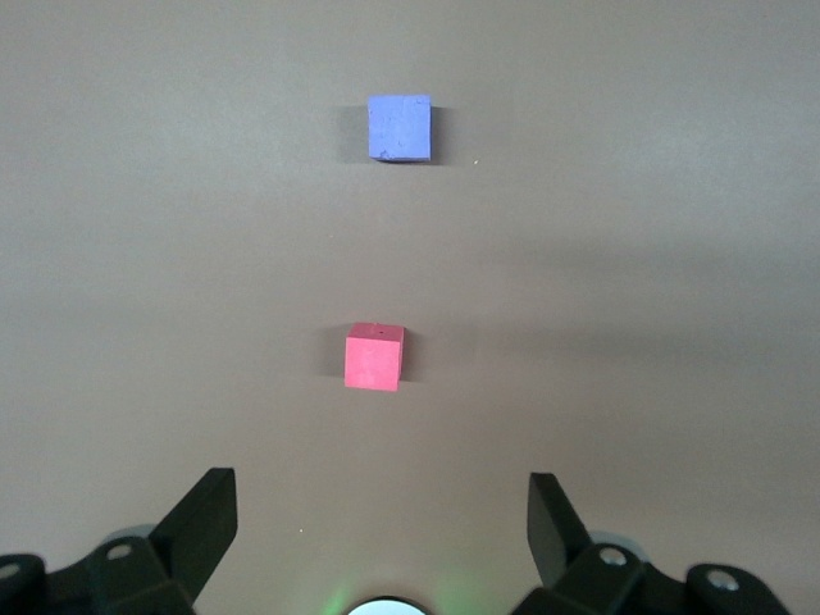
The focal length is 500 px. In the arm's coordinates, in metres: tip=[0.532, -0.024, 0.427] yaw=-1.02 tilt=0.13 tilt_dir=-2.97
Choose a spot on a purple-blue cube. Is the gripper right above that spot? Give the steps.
Purple-blue cube: pixel (400, 118)
Where the gripper would land: (422, 290)
Gap right in the picture: about -0.016 m
Gap up in the picture: about 0.182 m
Picture right, in the arm's axes = (cos(yaw), sin(yaw)) = (cos(-1.02), sin(-1.02)) = (0.523, -0.852)
Picture up, in the arm's axes = (-sin(yaw), cos(yaw)) = (0.852, 0.523)
Move = gap right * picture right + gap up * picture up = -0.016 * (0.523, -0.852) + 0.182 * (0.852, 0.523) = (0.147, 0.109) m
Target = tip + move = (0.532, -0.024) + (0.147, 0.109) = (0.679, 0.085) m
Length of the move = sqrt(0.147^2 + 0.109^2) = 0.183 m
Lined up (within 0.02 m)? 0.183 >= 0.02, so no
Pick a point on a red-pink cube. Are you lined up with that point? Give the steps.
Red-pink cube: pixel (374, 345)
Where the gripper would land: (422, 290)
Gap right in the picture: about -0.052 m
Gap up in the picture: about -0.052 m
Picture right, in the arm's axes = (cos(yaw), sin(yaw)) = (cos(-1.02), sin(-1.02)) = (0.523, -0.852)
Picture up, in the arm's axes = (-sin(yaw), cos(yaw)) = (0.852, 0.523)
Move = gap right * picture right + gap up * picture up = -0.052 * (0.523, -0.852) + (-0.052) * (0.852, 0.523) = (-0.071, 0.017) m
Target = tip + move = (0.532, -0.024) + (-0.071, 0.017) = (0.461, -0.007) m
Length of the move = sqrt((-0.071)^2 + 0.017^2) = 0.073 m
Lined up (within 0.02 m)? 0.073 >= 0.02, so no
